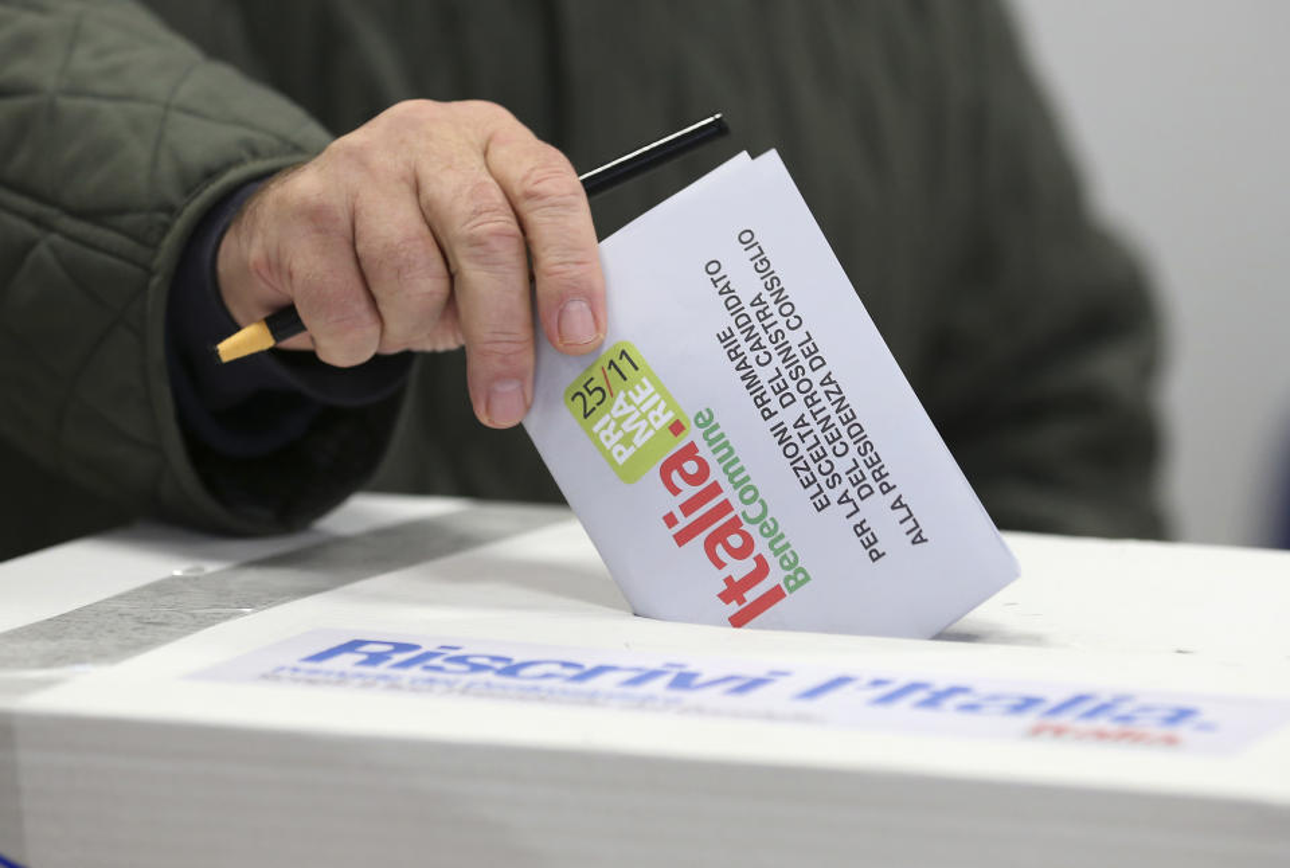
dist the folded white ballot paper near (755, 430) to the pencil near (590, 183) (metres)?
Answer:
0.083 metres
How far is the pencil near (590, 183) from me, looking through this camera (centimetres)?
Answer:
57.5 centimetres
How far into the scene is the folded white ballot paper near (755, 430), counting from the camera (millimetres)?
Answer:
547 millimetres
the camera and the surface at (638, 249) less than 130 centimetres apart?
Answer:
Yes
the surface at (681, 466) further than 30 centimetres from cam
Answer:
Yes
